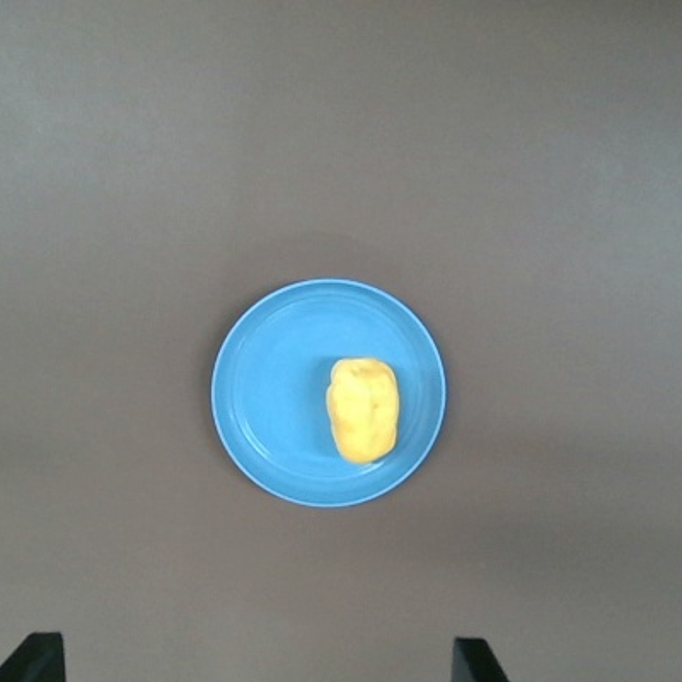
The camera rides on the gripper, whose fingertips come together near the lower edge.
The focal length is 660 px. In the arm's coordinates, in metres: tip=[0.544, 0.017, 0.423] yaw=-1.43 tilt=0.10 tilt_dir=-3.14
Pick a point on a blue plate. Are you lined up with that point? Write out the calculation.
Blue plate: at (278, 353)
Going straight down, the gripper lands at: (296, 376)
Gap right in the image: about -0.015 m
Gap up in the image: about 0.020 m
Image right, in the arm's axes = (cos(yaw), sin(yaw)) = (cos(-1.43), sin(-1.43)) = (0.140, -0.990)
Image up, in the arm's axes = (-sin(yaw), cos(yaw)) = (0.990, 0.140)
Move = gap right * image right + gap up * image up = -0.015 * (0.140, -0.990) + 0.020 * (0.990, 0.140) = (0.018, 0.018) m
New position = tip + move = (0.544, 0.017) + (0.018, 0.018) = (0.562, 0.035) m
Distance to move = sqrt(0.018^2 + 0.018^2) = 0.025 m
Lined up (within 0.02 m)? 0.025 >= 0.02, so no
